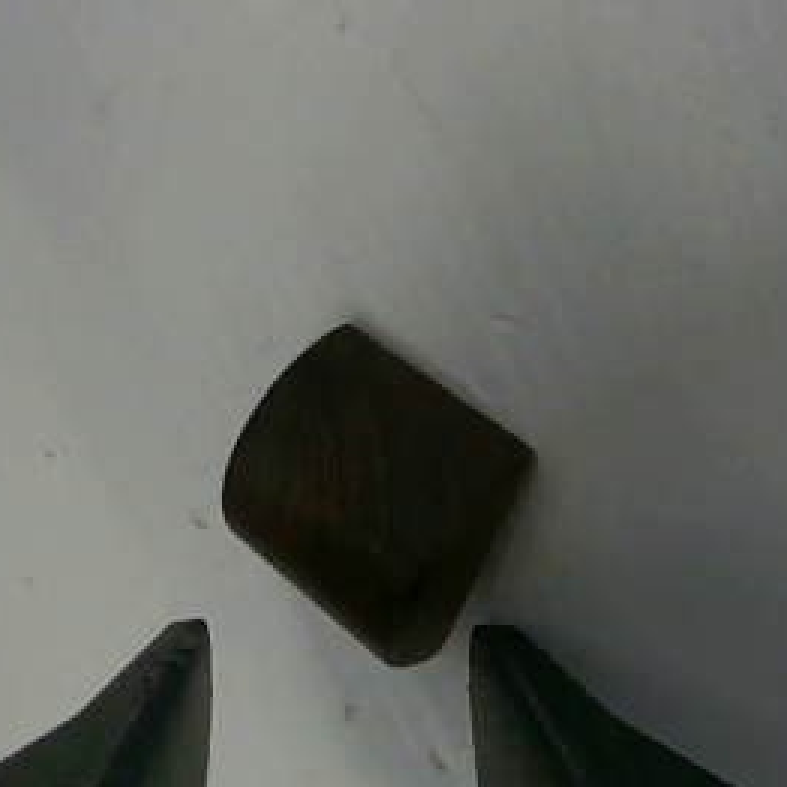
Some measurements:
- What gripper opening do I need for the dark brown rounded wood block in millimetres? Number only.
= 33
- Tell me the distance from the viewpoint to the dark brown rounded wood block. Report lengths in millimetres. Number only.
= 137
